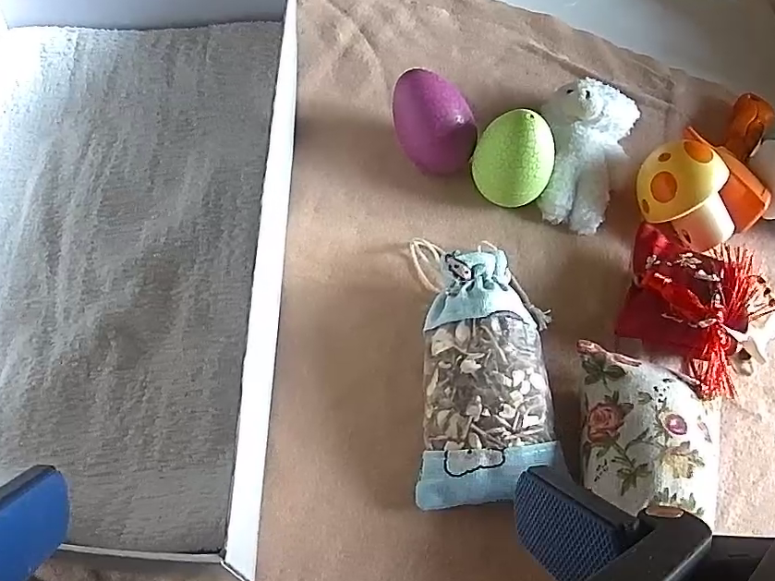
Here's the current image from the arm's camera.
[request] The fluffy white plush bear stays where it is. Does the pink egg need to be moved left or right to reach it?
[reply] right
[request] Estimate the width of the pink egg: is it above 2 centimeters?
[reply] yes
